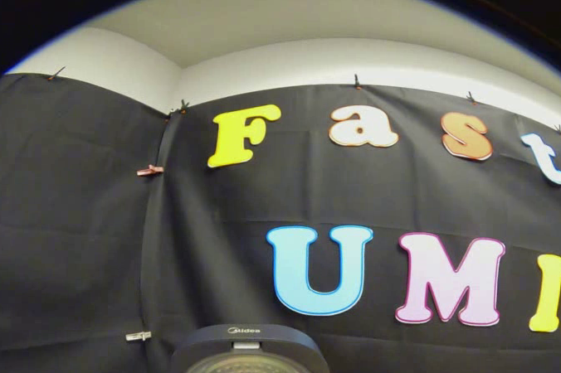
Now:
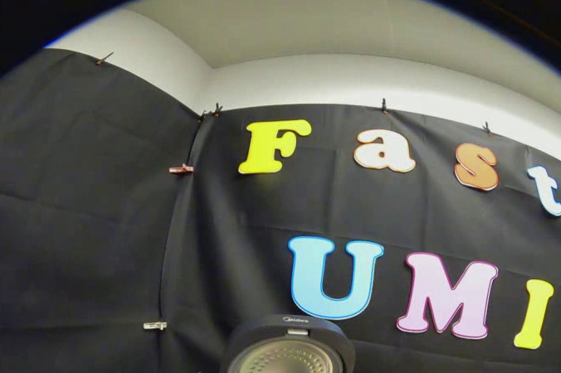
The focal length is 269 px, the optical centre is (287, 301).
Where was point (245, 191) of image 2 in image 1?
[217, 185]
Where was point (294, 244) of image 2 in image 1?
[273, 236]
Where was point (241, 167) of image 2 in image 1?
[210, 161]
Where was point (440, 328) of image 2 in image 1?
[445, 317]
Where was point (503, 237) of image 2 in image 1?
[506, 210]
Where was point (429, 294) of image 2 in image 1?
[429, 279]
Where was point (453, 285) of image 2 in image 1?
[456, 267]
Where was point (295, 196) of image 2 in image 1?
[270, 184]
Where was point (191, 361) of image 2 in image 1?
hidden
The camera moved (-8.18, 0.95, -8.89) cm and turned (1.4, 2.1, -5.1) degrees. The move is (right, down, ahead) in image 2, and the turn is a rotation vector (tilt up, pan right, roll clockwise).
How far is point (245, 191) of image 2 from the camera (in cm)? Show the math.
Same point in image 1: (217, 185)
Lens distortion: too large to triangulate
Depth ≈ 98.8 cm
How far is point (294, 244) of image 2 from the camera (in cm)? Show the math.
Same point in image 1: (273, 236)
Lens distortion: too large to triangulate
Depth ≈ 94.9 cm
